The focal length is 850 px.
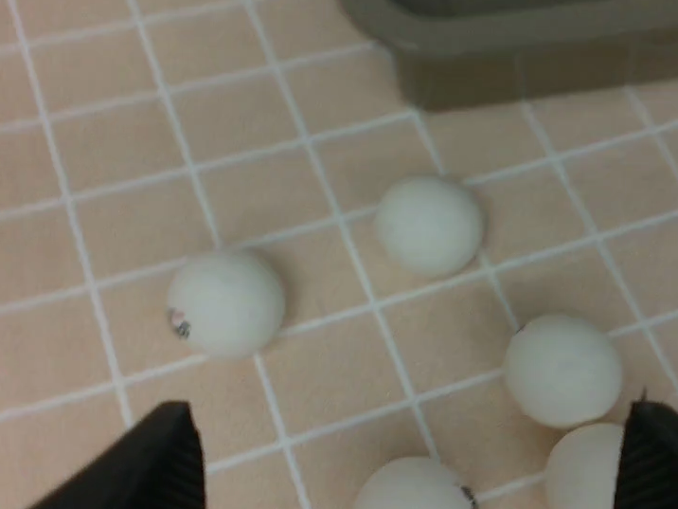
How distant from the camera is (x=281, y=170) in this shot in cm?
33.9

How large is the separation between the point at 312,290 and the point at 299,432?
0.174 feet

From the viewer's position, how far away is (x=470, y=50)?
26.1 cm

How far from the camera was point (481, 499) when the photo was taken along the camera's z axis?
29.0 cm

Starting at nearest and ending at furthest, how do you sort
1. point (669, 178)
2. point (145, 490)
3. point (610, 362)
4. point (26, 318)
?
point (145, 490) → point (610, 362) → point (26, 318) → point (669, 178)

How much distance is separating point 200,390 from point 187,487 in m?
0.194

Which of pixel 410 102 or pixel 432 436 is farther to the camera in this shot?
pixel 410 102

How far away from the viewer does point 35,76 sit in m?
0.353

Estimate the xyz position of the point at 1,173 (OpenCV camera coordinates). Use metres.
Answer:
(-0.127, -0.030, 0.333)

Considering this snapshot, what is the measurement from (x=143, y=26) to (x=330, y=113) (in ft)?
0.291

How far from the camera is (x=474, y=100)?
343 millimetres

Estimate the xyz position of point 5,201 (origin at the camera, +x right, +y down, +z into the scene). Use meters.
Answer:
(-0.124, -0.020, 0.329)

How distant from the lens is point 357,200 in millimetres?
335

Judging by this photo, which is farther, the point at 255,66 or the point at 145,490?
the point at 255,66

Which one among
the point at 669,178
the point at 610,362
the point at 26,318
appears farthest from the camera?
the point at 669,178

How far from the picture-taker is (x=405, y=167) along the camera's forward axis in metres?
0.342

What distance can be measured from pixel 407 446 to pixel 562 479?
0.055m

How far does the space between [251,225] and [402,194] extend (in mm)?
60

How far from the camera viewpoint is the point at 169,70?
1.173 ft

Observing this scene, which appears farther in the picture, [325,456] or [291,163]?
[291,163]

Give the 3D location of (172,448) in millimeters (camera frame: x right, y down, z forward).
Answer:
(-20, 23, 104)

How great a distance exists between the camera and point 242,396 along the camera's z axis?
30.1cm

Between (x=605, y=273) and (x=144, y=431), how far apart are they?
25.6 centimetres
